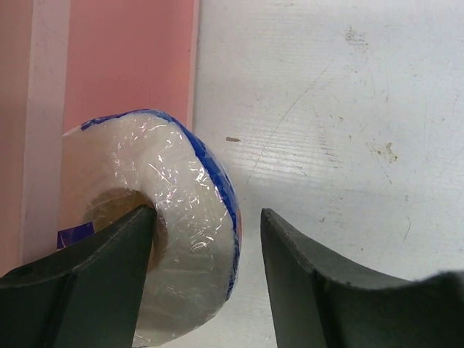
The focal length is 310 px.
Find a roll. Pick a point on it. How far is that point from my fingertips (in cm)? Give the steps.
Where the fingertips would meet: pixel (204, 213), depth ≈ 14.9 cm
Roll: pixel (137, 162), depth ≈ 13.7 cm
Ahead = object depth - fingertip depth = 13.7 - 14.9 = -1.2 cm
Right of the fingertips ≈ -2.9 cm
Down from the fingertips ≈ -2.4 cm
Straight-line distance = √(ahead² + right² + down²) = √((-1.2)² + (-2.9)² + (-2.4)²) = 4.0 cm
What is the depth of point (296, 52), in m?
0.263
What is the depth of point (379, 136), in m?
0.250
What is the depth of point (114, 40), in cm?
26.3
